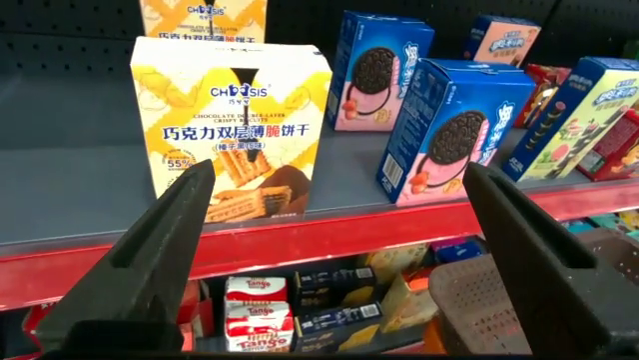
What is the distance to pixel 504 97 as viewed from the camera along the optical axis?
0.906 feet

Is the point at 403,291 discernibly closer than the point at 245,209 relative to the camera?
No

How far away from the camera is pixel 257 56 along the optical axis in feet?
0.658

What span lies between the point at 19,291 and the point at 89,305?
0.252m

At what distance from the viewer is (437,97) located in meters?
0.264

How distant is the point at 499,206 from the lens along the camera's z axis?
0.098 meters

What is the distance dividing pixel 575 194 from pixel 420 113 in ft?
0.940

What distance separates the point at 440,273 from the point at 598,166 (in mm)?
276

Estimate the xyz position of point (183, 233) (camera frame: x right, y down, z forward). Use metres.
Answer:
(-0.039, 0.015, 0.093)

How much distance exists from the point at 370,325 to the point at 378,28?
476mm

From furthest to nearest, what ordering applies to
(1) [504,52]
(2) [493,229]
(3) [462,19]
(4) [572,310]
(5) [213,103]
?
(3) [462,19] > (1) [504,52] > (5) [213,103] > (2) [493,229] > (4) [572,310]

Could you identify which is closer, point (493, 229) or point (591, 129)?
point (493, 229)

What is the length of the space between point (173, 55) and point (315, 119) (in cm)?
9.7

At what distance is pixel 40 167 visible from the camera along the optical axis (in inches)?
11.83

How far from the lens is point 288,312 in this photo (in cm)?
51.8

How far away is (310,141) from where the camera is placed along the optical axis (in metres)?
0.242

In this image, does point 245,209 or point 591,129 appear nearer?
point 245,209

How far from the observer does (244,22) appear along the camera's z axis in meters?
0.326

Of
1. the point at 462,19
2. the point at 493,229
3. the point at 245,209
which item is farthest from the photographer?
the point at 462,19

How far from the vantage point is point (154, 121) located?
7.77 inches

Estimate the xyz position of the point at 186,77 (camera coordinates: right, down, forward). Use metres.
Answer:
(-0.075, -0.059, 0.186)

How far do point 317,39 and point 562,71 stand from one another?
380 millimetres

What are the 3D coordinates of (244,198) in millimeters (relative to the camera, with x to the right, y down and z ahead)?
(-59, 15, 261)
